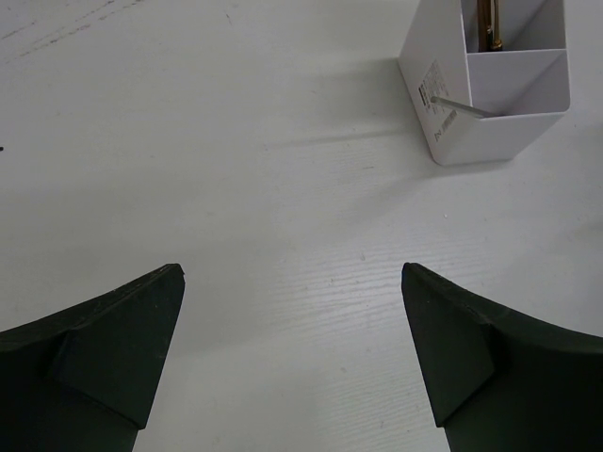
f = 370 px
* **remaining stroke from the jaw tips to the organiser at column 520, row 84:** 225 millimetres
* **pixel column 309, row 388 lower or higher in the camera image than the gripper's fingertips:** lower
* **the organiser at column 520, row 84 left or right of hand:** right
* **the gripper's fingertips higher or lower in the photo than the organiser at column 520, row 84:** lower
